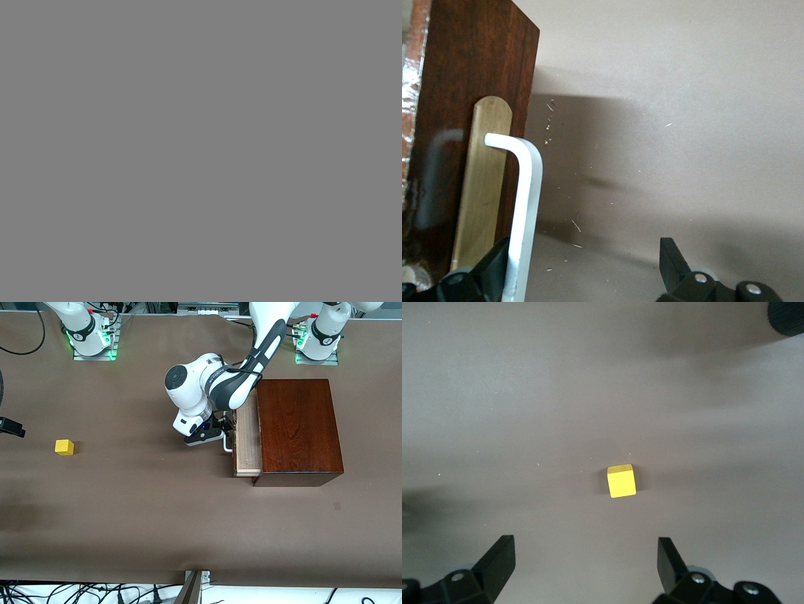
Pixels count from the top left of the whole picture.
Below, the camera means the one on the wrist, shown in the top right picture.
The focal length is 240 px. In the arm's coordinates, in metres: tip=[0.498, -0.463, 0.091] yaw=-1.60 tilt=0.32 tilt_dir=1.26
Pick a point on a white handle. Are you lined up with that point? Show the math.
White handle: at (524, 207)
Where the gripper would land: (624, 211)
Error right in the picture ≈ -0.021 m
Error up in the picture ≈ 0.033 m
Picture right, in the arm's axes = (cos(yaw), sin(yaw)) = (cos(-1.60), sin(-1.60)) = (-0.029, -1.000)
Picture up, in the arm's axes = (-sin(yaw), cos(yaw)) = (1.000, -0.029)
Move = error right * picture right + error up * picture up = -0.021 * (-0.029, -1.000) + 0.033 * (1.000, -0.029) = (0.034, 0.020) m
Goal = tip + move = (0.498, -0.463) + (0.034, 0.020) = (0.532, -0.443) m
Distance to move = sqrt(0.034^2 + 0.020^2) = 0.039 m
Lined up (within 0.02 m)? 0.039 >= 0.02, so no
